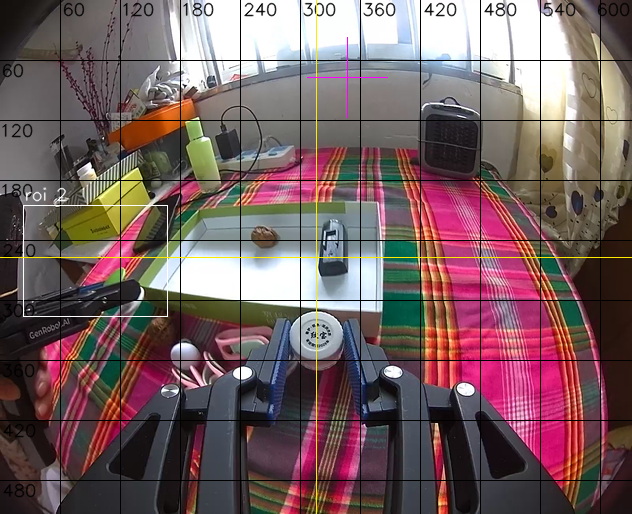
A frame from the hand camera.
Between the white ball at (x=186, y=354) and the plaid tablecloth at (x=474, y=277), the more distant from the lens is the plaid tablecloth.
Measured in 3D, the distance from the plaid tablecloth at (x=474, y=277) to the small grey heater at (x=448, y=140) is 25.9 centimeters.
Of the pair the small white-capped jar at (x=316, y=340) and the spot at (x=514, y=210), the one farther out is the spot at (x=514, y=210).
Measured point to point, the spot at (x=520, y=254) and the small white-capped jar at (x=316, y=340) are 27.2 centimeters apart.
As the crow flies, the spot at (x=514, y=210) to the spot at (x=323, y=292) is 33.2 centimeters.
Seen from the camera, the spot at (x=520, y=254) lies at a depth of 21.5 centimeters.
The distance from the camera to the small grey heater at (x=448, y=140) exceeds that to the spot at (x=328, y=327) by 20.6 centimeters.
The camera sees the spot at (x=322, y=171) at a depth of 42.9 centimeters.
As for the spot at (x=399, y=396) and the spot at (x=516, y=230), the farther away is the spot at (x=516, y=230).
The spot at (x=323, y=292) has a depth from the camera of 22.0 centimeters.
